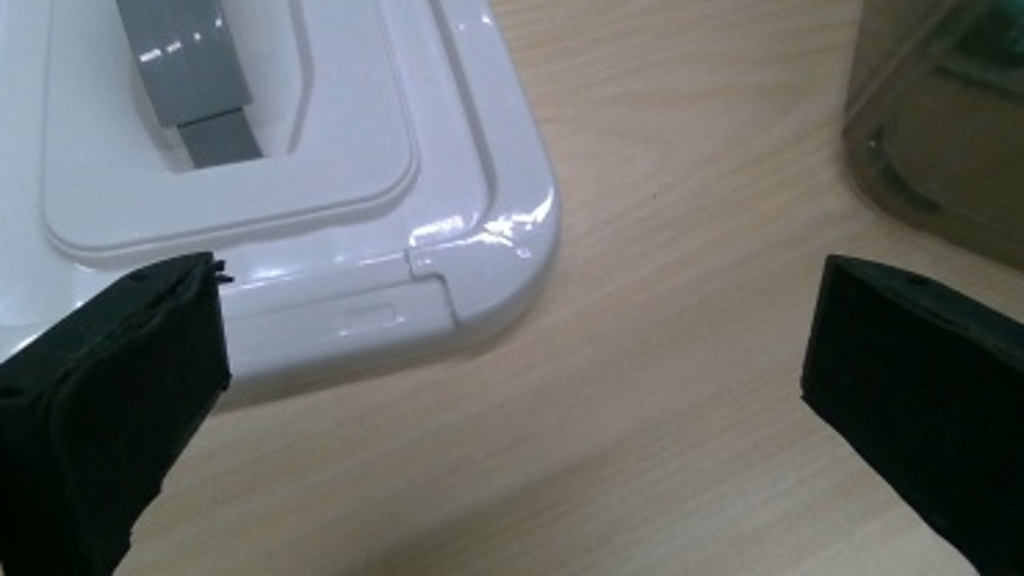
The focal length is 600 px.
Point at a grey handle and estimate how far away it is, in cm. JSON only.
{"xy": [181, 37], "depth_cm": 15.1}
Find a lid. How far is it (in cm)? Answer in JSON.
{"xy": [220, 162], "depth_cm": 16.1}
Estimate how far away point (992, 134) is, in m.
0.196
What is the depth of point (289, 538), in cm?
13.1
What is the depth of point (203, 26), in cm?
15.1
